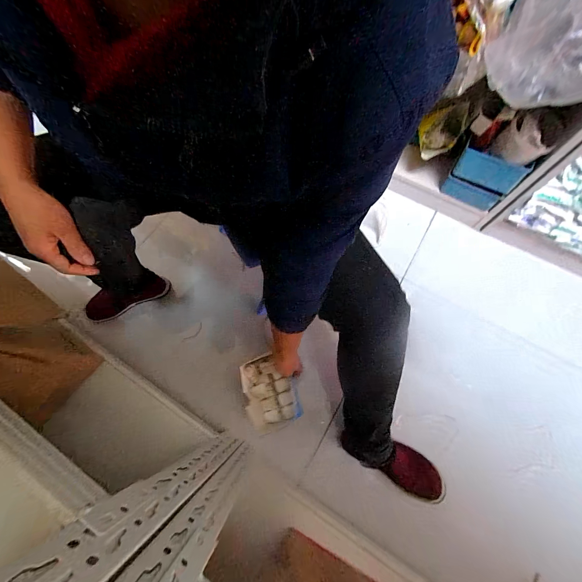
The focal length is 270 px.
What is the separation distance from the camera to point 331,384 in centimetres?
76.8

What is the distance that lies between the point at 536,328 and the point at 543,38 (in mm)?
754

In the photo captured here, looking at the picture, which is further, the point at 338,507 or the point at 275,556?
the point at 338,507

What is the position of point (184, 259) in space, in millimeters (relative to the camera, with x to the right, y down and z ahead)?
(-337, -98, 867)

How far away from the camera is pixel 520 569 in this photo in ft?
3.884

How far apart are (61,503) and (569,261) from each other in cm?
112.4

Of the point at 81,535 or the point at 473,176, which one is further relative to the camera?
the point at 473,176

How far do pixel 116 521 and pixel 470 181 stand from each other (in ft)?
3.351

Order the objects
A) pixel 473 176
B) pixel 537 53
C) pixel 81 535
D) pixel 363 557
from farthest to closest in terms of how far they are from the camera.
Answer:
pixel 473 176
pixel 363 557
pixel 537 53
pixel 81 535

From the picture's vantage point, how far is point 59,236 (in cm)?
36.1

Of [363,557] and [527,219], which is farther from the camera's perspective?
[527,219]

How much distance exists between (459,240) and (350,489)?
85.4cm

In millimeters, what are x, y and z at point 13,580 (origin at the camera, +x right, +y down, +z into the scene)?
(-156, 163, 154)

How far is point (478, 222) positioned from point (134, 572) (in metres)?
1.066

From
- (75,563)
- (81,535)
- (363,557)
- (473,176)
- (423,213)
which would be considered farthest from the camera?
(423,213)

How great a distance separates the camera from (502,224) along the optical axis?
82.9 cm

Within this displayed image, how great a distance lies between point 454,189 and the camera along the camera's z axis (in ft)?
2.744

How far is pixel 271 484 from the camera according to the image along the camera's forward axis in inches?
24.36

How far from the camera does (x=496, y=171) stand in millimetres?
749

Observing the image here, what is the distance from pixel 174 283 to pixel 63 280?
0.286 m

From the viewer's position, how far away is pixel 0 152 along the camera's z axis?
316mm

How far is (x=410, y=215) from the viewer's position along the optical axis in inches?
37.32

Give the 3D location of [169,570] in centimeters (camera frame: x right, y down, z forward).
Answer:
(-9.9, 22.7, 22.2)
